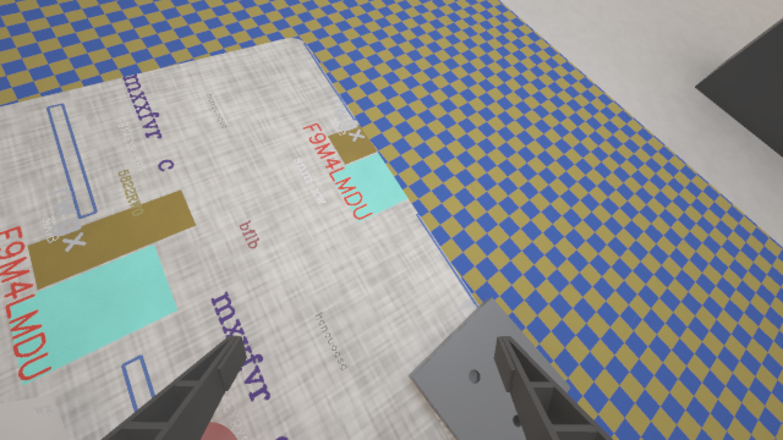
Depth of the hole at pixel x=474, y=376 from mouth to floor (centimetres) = 0.5
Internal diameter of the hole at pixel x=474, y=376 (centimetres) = 0.8
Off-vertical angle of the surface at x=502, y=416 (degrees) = 90
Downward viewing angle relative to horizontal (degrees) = 65
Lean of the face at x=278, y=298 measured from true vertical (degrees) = 90
